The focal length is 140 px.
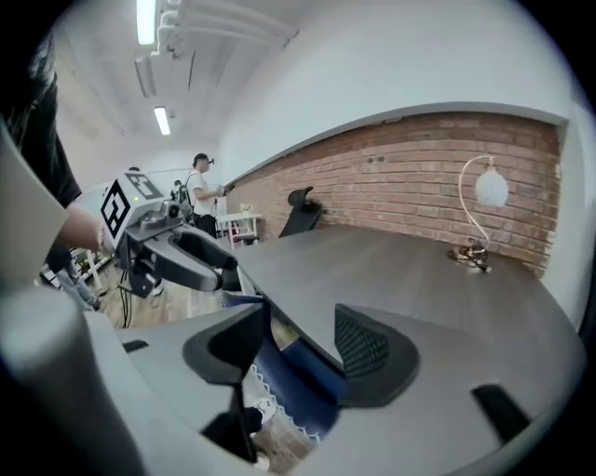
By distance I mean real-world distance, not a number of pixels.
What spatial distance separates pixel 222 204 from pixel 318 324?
14.057 feet

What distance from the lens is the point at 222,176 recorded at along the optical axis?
130.18 inches

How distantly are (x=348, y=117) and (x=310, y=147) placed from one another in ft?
1.560

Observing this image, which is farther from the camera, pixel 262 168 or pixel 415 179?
pixel 262 168

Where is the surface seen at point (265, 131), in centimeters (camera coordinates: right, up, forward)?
(-35.0, 115.3, 130.9)

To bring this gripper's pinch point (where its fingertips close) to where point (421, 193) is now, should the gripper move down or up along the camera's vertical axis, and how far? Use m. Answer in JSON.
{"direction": "up", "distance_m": 0.269}

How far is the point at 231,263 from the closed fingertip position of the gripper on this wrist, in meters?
0.122

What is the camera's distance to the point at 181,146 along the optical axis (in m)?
2.663

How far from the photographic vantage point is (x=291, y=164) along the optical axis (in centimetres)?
131.0

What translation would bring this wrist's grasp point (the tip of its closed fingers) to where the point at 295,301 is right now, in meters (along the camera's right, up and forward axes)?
(0.003, -0.083, 0.167)

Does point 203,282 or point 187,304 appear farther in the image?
point 187,304

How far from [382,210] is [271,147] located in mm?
1212

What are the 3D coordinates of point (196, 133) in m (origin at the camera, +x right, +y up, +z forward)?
(-2.768, 2.805, 2.788)

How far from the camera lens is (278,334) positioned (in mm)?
892

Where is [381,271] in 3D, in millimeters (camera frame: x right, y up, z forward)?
(239, -100, 360)

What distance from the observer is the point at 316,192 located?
1.138 meters

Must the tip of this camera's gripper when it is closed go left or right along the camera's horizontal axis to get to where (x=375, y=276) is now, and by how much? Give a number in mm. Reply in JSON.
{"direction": "right", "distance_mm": 215}

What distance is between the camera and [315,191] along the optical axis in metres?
1.139

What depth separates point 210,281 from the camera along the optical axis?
0.122m

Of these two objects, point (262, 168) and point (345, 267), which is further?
point (262, 168)

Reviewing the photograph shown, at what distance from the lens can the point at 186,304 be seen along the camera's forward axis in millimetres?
1114

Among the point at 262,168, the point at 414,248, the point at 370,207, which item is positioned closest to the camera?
the point at 414,248

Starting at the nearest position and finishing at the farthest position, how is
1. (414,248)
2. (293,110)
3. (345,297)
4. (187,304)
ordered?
(345,297) < (414,248) < (293,110) < (187,304)

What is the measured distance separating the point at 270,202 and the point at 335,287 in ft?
5.318

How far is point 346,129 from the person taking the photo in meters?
0.733

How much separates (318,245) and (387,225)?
1.560 feet

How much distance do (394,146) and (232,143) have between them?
110.13 inches
